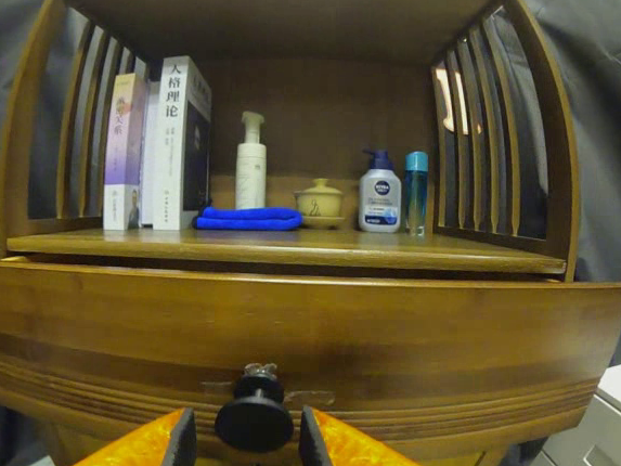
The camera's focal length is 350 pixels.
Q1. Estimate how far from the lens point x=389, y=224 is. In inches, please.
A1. about 20.6 in

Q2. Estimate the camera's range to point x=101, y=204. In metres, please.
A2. about 0.436 m

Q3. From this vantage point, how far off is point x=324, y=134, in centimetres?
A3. about 60.4 cm

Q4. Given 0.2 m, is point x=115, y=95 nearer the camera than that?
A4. no

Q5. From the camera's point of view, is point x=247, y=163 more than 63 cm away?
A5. no

